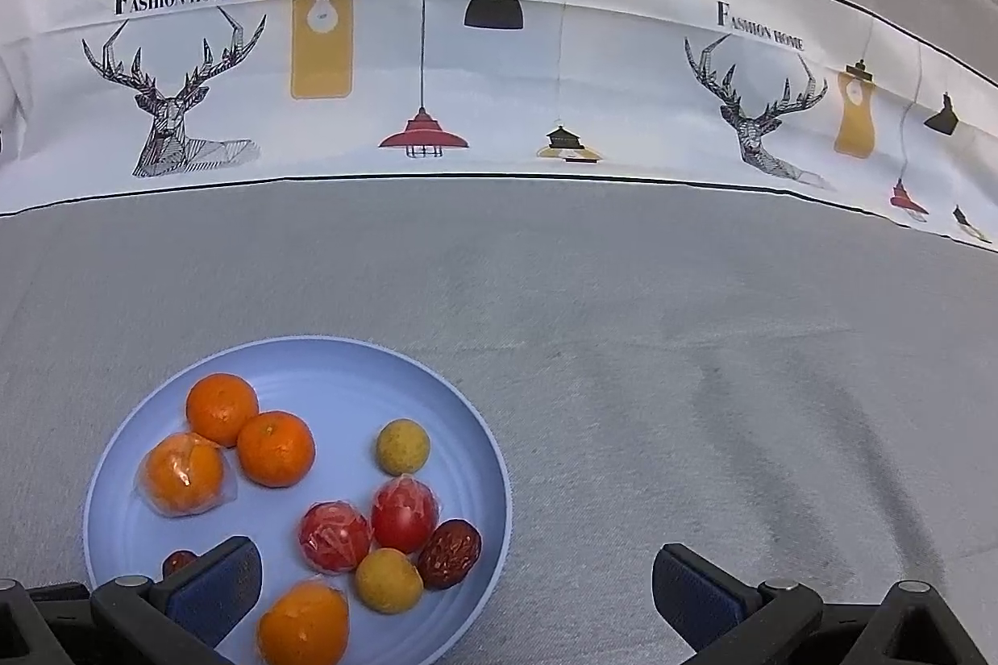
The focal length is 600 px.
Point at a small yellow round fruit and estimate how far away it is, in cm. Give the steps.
Position in the image: (389, 585)
Edge pixels: (364, 559), (412, 607)
Apparent size = √((412 - 364)² + (607 - 559)²) = 68 px
Actual size ≈ 2.8 cm
Distance = focal length · actual size / apparent size = 600 · 2.8 / 68 = 24.7 cm
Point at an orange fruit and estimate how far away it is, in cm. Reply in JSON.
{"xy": [219, 403], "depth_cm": 28.0}
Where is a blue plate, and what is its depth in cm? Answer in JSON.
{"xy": [349, 388], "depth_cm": 31.7}
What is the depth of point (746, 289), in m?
0.415
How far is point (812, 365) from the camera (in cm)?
36.6
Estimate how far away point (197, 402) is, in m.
0.281
